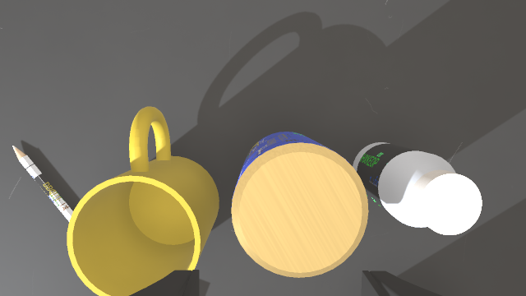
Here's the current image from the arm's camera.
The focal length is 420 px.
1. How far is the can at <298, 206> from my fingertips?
I estimate 5.5 cm.
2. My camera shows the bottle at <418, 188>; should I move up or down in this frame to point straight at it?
Looks like up.
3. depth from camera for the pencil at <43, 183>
Depth: 31.2 cm.
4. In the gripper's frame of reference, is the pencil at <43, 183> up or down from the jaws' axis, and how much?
It's 1.0 cm up.
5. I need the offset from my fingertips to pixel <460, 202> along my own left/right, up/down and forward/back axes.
It needs 8.9 cm to the right, 2.1 cm up and 5.1 cm forward.
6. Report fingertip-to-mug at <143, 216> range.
19.4 cm in a straight line.
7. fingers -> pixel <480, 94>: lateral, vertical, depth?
16.0 cm to the right, 7.7 cm up and 17.0 cm forward, relative to the hand.
